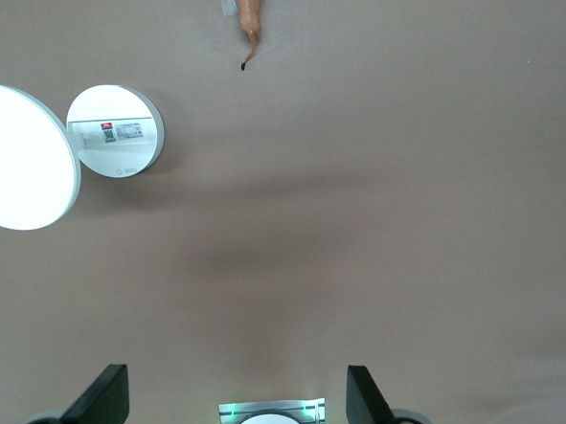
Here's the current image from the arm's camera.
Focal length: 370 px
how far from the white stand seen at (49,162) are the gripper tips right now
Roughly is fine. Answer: 23cm
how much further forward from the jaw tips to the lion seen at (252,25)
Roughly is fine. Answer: 29cm
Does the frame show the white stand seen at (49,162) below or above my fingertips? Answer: above
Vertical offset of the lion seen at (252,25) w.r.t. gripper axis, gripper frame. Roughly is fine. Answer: up 28cm
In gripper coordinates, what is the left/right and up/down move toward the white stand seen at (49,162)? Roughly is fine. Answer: left 16cm, then up 11cm
